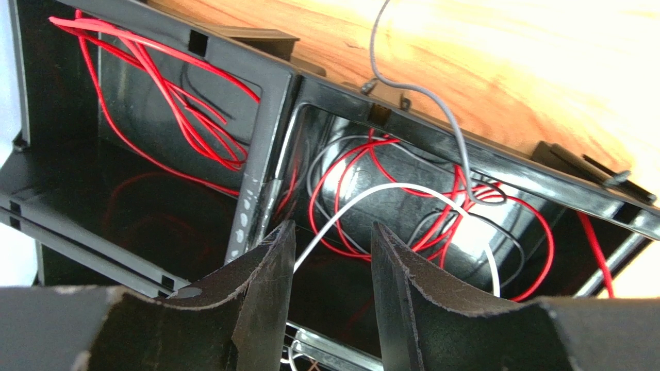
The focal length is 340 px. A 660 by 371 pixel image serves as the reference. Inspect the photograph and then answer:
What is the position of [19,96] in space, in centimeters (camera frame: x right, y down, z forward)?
(-17.8, -5.2, 18.7)

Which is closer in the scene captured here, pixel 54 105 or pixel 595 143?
pixel 595 143

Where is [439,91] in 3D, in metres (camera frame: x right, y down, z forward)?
(0.056, -0.052, 0.179)

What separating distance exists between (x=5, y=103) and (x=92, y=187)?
83mm

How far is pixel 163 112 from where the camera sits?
8.37 inches

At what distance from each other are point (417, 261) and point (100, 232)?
0.156m

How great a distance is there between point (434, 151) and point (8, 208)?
0.684ft

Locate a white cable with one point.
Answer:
(387, 186)

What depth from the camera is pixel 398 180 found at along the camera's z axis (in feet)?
0.660

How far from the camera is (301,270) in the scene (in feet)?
0.645

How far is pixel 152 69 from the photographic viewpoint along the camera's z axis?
0.123 meters

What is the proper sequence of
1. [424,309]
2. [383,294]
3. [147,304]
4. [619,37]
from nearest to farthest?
[147,304] < [424,309] < [383,294] < [619,37]

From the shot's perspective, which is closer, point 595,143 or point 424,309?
point 424,309

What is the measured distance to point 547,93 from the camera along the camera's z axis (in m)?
0.169

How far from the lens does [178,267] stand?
0.162 metres

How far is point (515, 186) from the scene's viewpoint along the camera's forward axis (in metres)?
0.115

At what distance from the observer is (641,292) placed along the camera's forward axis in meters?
0.202

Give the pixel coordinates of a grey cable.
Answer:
(457, 132)

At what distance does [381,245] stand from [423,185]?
0.097m
